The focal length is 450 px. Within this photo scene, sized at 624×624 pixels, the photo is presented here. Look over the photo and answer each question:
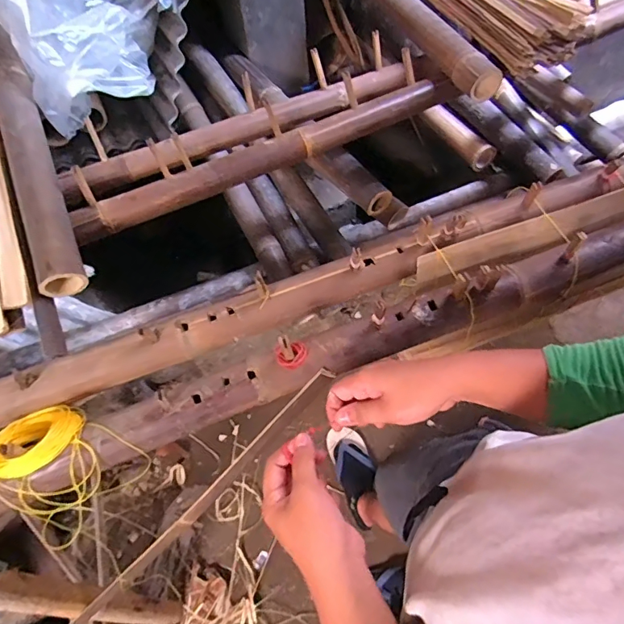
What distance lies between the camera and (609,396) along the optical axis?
0.396 m

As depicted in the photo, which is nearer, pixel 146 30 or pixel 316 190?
pixel 146 30

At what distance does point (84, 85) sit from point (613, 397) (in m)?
1.027

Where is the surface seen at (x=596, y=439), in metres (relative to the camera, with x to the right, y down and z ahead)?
(0.174, 0.077, 0.271)

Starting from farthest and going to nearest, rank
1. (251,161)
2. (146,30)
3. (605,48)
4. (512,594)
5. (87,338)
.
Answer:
(605,48), (87,338), (146,30), (251,161), (512,594)

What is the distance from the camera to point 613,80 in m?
1.709

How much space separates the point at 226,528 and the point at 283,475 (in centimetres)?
105.0

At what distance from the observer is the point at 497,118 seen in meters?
1.356

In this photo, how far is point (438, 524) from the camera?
43.2 centimetres

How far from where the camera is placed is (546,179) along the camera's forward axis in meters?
1.310

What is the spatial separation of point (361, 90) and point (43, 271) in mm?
701

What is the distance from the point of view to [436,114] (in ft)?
4.766

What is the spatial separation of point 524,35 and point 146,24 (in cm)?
82.4

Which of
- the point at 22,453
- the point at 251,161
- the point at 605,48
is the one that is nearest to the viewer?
the point at 22,453

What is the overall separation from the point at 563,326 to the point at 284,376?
1.349 meters

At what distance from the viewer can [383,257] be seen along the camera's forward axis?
2.346 feet

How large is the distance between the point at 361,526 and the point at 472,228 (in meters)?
0.971

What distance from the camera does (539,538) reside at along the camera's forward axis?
277mm

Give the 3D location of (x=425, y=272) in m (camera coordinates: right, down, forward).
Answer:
(0.182, -0.064, 0.707)

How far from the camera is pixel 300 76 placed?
141.8cm

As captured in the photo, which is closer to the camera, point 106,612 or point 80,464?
point 80,464

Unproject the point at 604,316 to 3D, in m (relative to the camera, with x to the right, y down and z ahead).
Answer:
(1.098, 0.014, 1.625)

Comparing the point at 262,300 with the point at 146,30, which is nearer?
the point at 262,300
